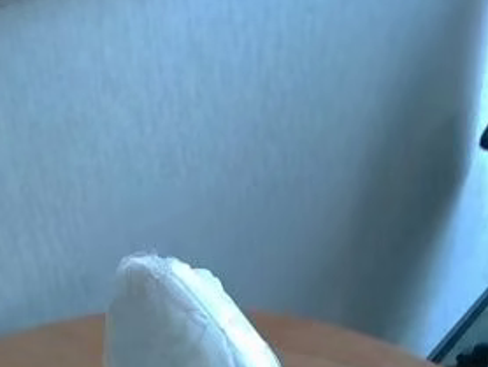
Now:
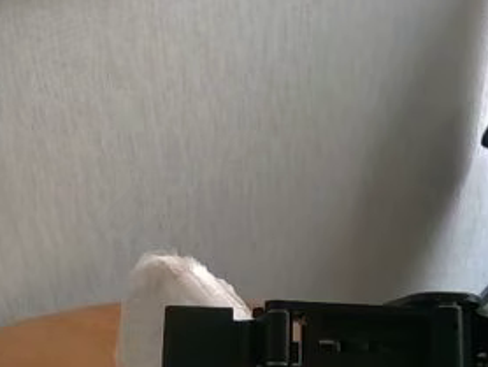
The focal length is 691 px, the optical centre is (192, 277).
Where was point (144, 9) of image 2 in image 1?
[139, 21]
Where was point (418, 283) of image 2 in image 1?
[420, 285]
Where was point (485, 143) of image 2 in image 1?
[483, 144]
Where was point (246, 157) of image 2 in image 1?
[243, 163]
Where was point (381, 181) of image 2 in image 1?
[380, 184]
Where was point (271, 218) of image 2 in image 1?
[269, 223]
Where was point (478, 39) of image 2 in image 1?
[475, 41]
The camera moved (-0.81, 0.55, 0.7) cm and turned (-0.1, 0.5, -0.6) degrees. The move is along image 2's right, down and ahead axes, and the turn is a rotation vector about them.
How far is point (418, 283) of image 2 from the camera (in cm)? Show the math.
Same point in image 1: (420, 285)
Lens distortion: small
Without the rotation = (420, 285) rotated by (0.1, -0.5, 0.6) degrees = (413, 286)
Disparity in x = 413 - 418 = -5 px, too small to triangulate
Estimated depth ≈ 129.2 cm
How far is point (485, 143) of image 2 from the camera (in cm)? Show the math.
Same point in image 1: (483, 144)
Lens distortion: small
Without the rotation = (483, 144) rotated by (0.1, -0.5, 0.6) degrees = (477, 146)
Disparity in x = 477 - 485 = -8 px, too small to triangulate
Estimated depth ≈ 106.6 cm
